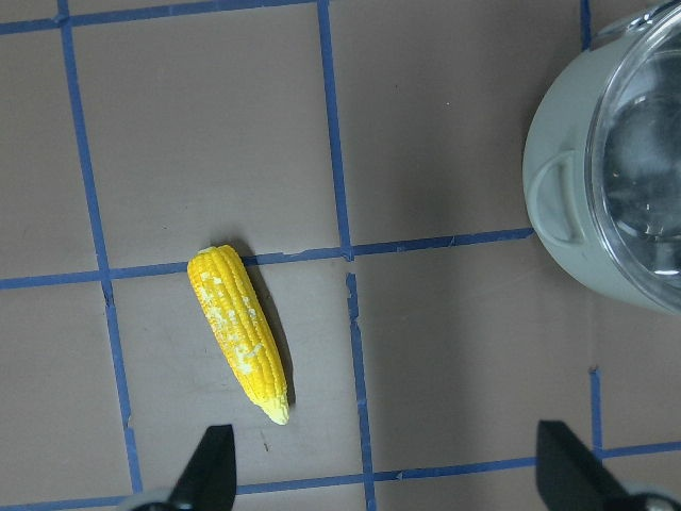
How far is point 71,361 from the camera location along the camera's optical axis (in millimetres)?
499

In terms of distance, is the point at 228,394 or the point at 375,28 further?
the point at 228,394

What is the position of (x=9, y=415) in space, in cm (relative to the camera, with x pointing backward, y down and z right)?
(-50.5, 16.3, -34.4)

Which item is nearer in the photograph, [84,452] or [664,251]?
[664,251]

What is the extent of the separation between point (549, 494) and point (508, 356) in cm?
38.6

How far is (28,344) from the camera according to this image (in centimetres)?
49.7

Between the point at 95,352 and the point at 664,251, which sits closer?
the point at 664,251

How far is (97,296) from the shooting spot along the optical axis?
492 millimetres

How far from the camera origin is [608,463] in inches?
20.41

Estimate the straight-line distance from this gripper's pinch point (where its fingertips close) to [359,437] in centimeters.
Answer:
37.5

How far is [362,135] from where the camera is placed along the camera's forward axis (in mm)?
476

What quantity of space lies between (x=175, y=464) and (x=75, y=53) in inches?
16.48

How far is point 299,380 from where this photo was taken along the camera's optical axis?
506mm

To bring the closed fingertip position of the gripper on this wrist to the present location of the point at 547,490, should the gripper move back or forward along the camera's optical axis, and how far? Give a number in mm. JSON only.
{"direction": "back", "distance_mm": 23}

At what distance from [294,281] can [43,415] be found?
0.295 m

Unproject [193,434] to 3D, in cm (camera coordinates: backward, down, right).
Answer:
(-51.1, 18.4, -15.6)

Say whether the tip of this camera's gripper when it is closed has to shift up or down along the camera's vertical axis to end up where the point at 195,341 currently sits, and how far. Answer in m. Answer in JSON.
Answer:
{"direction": "down", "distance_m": 0.027}

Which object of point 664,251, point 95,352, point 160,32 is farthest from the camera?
point 95,352

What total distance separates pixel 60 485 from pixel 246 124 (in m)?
0.423

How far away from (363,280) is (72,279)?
289 millimetres

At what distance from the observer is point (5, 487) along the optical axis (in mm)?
515

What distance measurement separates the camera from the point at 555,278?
1.622 ft

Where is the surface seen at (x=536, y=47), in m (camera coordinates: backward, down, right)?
(-0.467, -0.199, 0.183)

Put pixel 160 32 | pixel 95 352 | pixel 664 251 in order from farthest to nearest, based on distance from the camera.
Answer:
pixel 95 352
pixel 160 32
pixel 664 251

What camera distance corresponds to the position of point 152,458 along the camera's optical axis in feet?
1.683

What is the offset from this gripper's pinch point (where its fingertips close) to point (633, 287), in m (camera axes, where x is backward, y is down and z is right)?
(-0.200, -0.035, 0.200)

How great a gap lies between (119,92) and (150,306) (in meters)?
0.208
